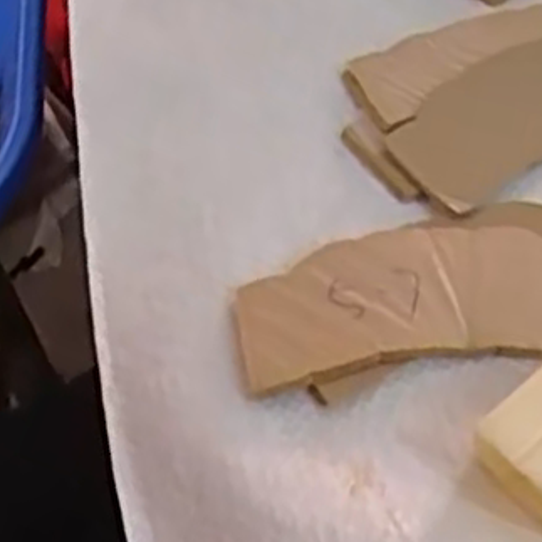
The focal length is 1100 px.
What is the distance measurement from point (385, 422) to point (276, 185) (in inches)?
3.84

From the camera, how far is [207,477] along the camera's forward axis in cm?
30.5

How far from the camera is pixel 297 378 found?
31.3 centimetres

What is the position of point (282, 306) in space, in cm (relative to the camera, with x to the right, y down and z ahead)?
(0.4, 1.0, 33.0)

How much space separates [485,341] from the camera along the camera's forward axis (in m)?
0.319

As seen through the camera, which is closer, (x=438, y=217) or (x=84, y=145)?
(x=438, y=217)

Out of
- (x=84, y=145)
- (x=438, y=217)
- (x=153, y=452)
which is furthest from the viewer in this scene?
(x=84, y=145)

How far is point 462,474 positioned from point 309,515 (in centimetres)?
4.3

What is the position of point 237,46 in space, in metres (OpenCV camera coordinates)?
(-0.013, -0.088, 0.427)

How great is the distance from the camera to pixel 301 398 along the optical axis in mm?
316

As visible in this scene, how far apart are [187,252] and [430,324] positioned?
0.083 meters

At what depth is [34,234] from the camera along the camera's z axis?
4.304 ft

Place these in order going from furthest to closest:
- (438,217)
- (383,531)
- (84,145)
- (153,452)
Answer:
(84,145), (438,217), (153,452), (383,531)

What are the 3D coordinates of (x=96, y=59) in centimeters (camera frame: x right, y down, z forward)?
(-6.6, -8.0, 41.6)

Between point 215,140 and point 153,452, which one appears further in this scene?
point 215,140

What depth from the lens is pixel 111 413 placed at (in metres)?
0.332

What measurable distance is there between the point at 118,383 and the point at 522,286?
124 millimetres

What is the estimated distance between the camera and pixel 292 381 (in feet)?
1.026

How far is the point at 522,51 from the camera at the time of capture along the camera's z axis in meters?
0.394

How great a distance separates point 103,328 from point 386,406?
0.308 feet

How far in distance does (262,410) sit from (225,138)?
0.115 metres

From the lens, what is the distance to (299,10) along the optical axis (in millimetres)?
442
